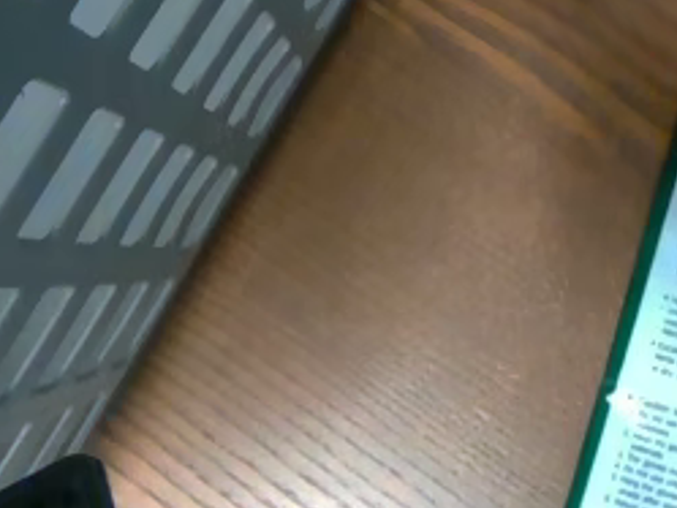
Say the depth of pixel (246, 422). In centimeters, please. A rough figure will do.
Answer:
31 centimeters
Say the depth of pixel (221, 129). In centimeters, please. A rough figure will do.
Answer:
23 centimeters
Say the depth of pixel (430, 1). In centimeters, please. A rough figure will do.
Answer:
30 centimeters
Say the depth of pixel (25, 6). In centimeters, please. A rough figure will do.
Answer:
13 centimeters
